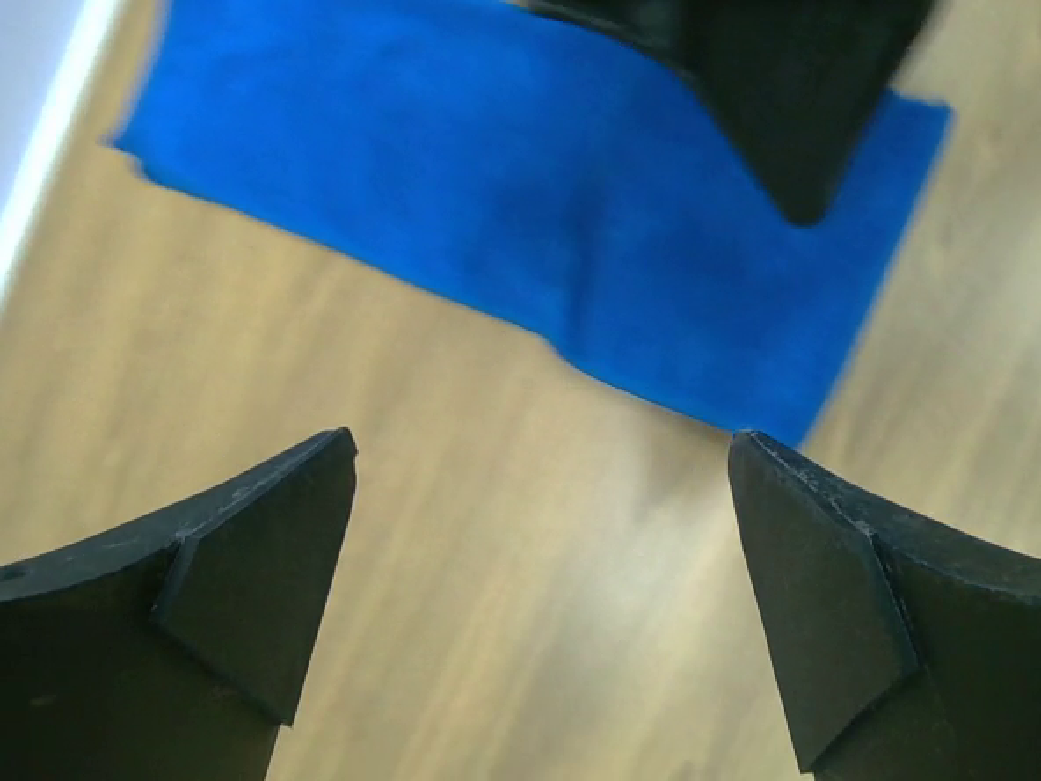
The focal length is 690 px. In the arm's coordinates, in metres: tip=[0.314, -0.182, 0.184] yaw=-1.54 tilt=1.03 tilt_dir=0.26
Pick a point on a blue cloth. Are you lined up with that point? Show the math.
Blue cloth: at (482, 148)
Where the gripper would land if lowered straight down: (691, 441)
Offset right in the picture ≈ -0.100 m
Offset up in the picture ≈ 0.149 m
Picture right, in the arm's axes = (cos(yaw), sin(yaw)) = (cos(-1.54), sin(-1.54)) = (0.031, -1.000)
Picture up, in the arm's axes = (-sin(yaw), cos(yaw)) = (1.000, 0.031)
Move = offset right × picture right + offset up × picture up = -0.100 × (0.031, -1.000) + 0.149 × (1.000, 0.031) = (0.146, 0.105) m
Goal = tip + move = (0.314, -0.182) + (0.146, 0.105) = (0.460, -0.077) m
Length of the move = √(0.146² + 0.105²) = 0.180 m
Lined up (within 0.02 m)? 0.180 ≥ 0.02, so no
